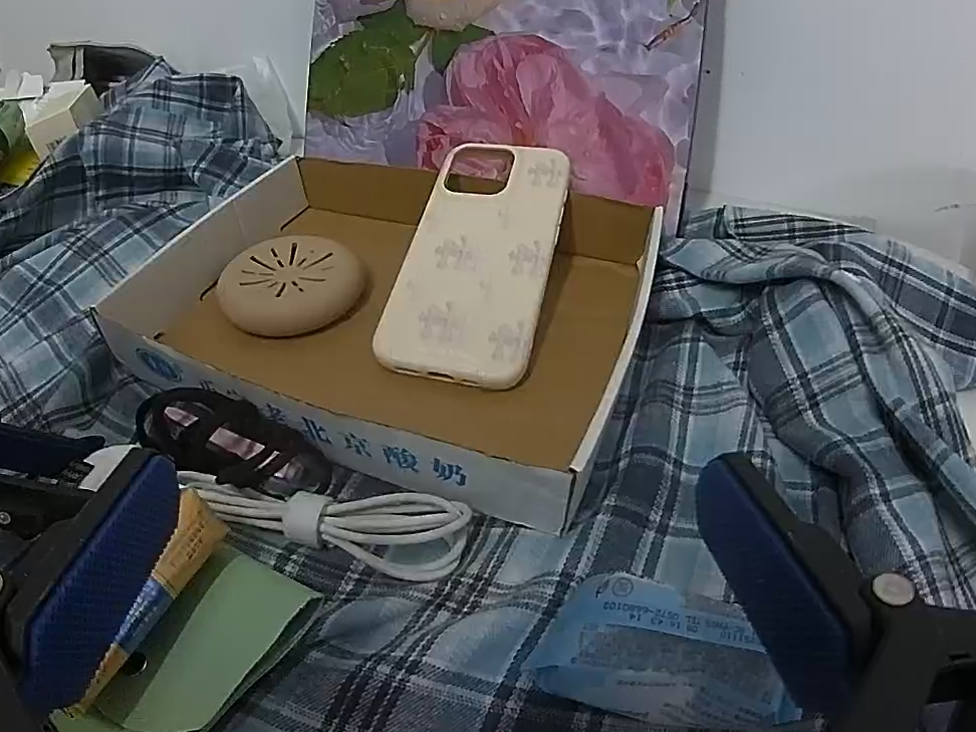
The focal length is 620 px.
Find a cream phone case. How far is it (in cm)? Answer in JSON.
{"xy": [471, 282], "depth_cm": 29.5}
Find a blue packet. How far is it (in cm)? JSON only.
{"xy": [638, 650], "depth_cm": 13.3}
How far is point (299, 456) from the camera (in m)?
0.226
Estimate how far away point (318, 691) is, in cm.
15.2
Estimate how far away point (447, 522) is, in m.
0.204
